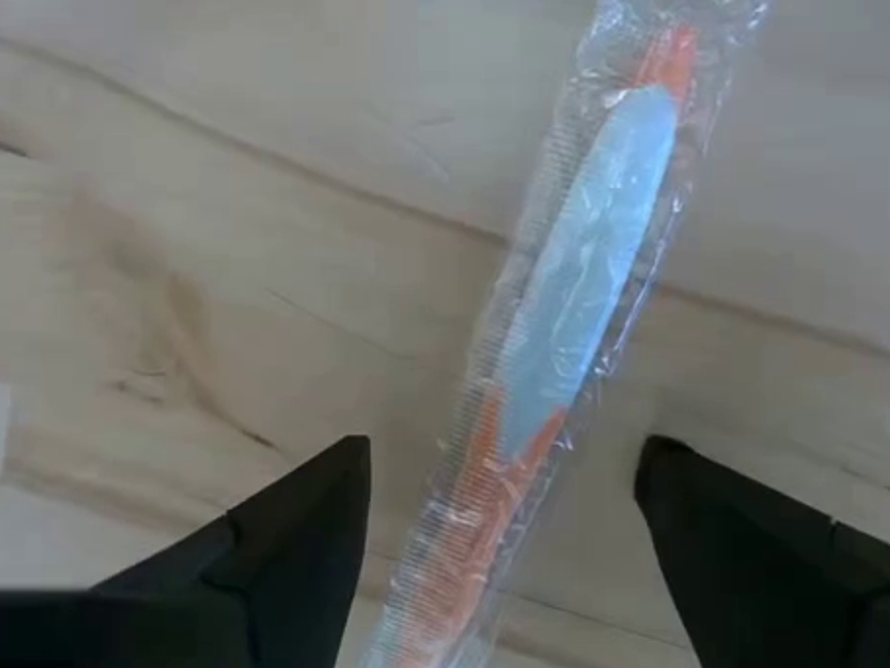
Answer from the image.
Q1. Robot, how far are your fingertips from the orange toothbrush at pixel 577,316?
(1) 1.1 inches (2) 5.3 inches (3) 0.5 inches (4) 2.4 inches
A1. (1)

